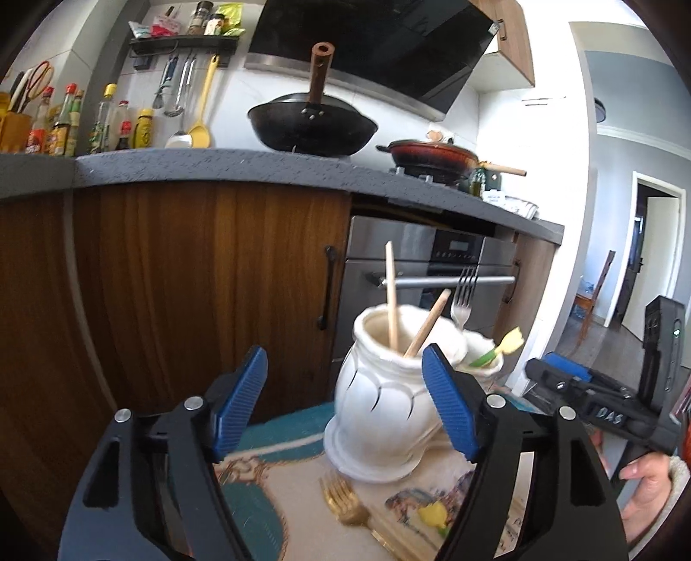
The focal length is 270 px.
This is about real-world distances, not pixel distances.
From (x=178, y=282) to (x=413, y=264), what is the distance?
437 mm

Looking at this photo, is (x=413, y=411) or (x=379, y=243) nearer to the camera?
(x=413, y=411)

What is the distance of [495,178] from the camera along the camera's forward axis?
105.9 centimetres

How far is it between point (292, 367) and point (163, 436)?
17.51 inches

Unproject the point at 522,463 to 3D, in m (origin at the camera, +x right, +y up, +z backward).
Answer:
(0.213, -0.212, -0.203)

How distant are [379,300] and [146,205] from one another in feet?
1.464

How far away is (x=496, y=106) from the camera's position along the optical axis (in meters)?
1.029

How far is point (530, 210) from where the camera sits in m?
0.892

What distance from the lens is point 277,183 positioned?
0.345 metres

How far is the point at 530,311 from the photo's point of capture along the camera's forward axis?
933 mm

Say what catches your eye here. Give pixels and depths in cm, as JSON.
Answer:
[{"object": "gold fork", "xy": [347, 503], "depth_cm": 17.4}, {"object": "white holder", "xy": [380, 414], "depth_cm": 16.2}]

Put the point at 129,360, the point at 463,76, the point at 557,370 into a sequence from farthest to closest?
1. the point at 463,76
2. the point at 129,360
3. the point at 557,370

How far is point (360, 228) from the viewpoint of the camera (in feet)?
1.485

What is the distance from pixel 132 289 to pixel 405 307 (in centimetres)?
38.7

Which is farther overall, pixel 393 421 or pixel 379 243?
pixel 379 243

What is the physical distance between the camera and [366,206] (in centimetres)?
49.1

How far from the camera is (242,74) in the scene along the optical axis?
67.7 cm

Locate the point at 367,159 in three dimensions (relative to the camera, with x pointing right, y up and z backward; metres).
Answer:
(0.103, 0.505, -0.998)
